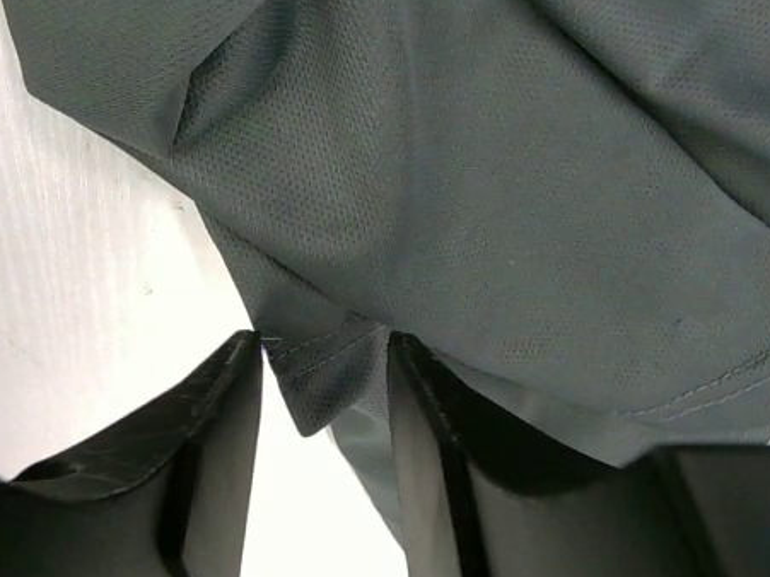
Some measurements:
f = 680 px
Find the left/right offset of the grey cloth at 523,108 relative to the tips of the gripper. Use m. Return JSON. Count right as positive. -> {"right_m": 0.048}
